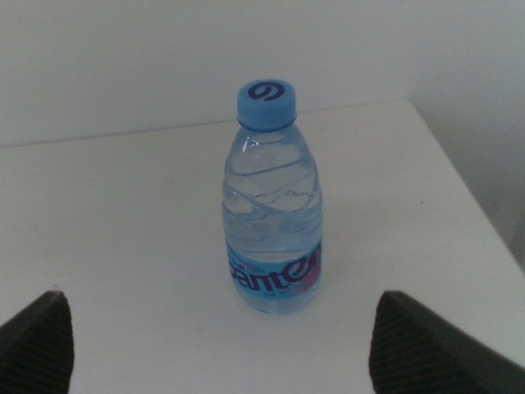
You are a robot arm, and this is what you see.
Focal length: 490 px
Would moving the gripper 4 inches in its pointing direction leave it still before the bottle? Yes or no?
Yes

Looking at the image, is the bottle situated on the gripper's left or right?
Right

